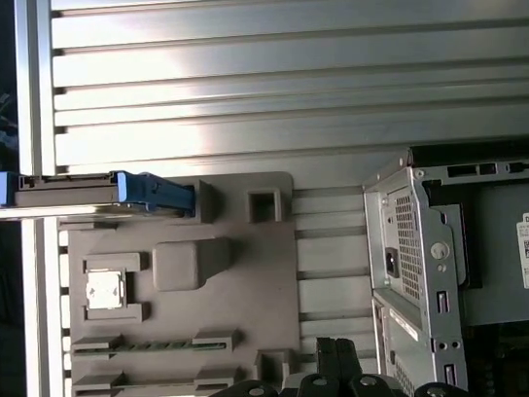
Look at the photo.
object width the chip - 3.4 centimeters
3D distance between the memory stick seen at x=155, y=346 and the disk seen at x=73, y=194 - 18.7 centimeters
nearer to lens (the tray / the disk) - The disk
